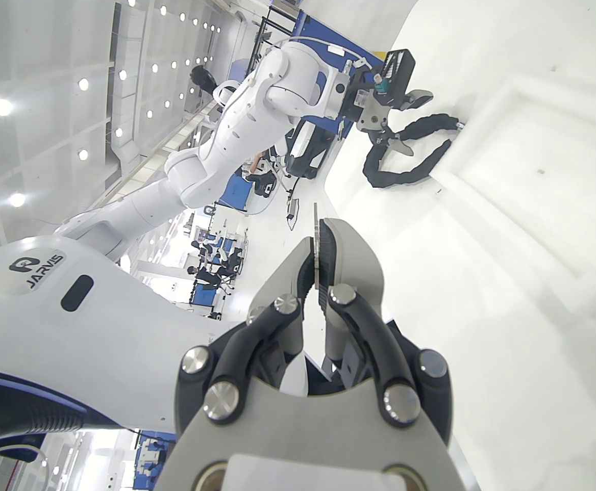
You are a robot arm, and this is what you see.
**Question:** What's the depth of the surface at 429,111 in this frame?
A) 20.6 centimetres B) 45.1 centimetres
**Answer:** B

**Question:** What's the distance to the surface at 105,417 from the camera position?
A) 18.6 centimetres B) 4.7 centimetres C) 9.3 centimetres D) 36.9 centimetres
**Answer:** D

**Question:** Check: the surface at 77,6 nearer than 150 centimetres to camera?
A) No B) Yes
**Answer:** A

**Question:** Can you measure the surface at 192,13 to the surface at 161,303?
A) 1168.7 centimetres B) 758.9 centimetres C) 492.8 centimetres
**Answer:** B

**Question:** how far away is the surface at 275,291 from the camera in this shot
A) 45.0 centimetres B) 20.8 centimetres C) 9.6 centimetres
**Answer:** C

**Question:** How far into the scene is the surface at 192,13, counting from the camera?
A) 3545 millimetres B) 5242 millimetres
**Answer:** B

